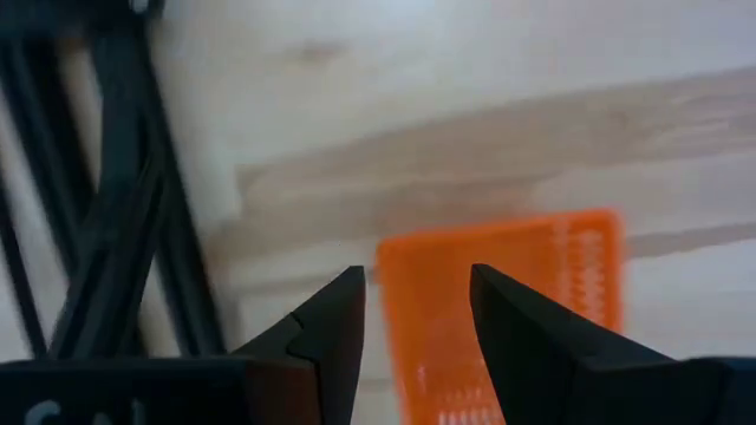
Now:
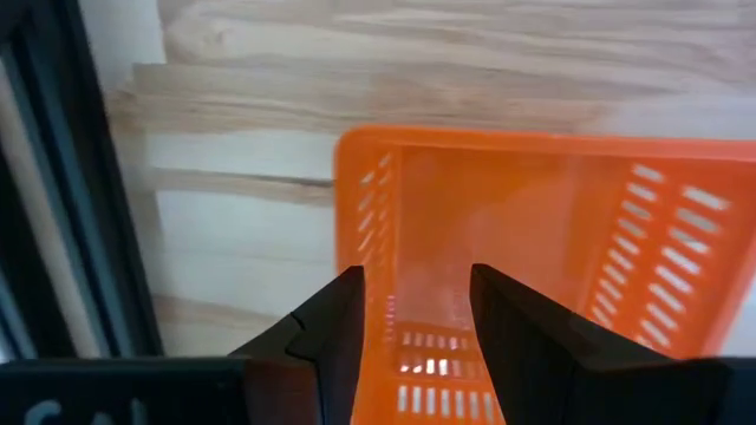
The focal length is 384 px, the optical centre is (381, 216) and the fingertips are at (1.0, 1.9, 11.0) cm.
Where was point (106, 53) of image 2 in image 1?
[203, 216]
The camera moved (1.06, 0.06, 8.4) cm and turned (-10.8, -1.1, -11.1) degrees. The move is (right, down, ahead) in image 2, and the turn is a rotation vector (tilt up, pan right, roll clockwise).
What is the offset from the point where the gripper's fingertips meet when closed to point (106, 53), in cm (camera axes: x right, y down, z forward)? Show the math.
Match in image 1: (203, 216)
Lens distortion: small
Corrected for the turn = (203, 216) rotated by (10.8, 1.1, 11.1) degrees = (218, 109)
Disparity in x = 218 − 106 = 112 px
Pixels from centre = 218 − 381 = -163 px
Depth = (focal length × move right − pixels from centre × move ahead) / disparity = (384 × 1.06 − (-163) × 8.4) / 112 = (407.04 − (-1369.2)) / 112 = 1776.24 / 112 = 15.9 cm
Right of the camera ≈ -11.6 cm
Down from the camera ≈ -6.9 cm
From the fingertips = (right, down, depth) − fingertips = (-11.6, -6.9, 15.9) − (1.0, 1.9, 11.0) = (-12.6, -8.8, 4.9) cm
Between the fingers? no
